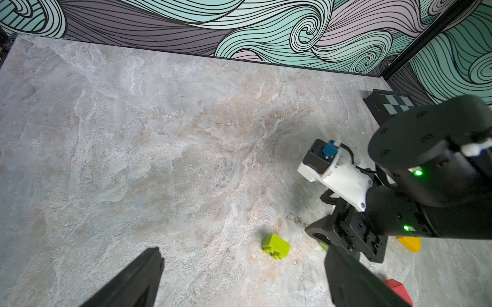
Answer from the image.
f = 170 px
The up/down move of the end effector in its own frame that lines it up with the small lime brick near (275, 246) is 15 cm down.
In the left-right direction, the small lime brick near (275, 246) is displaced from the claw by 5 cm right.
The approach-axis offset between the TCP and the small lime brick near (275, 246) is 11 cm.
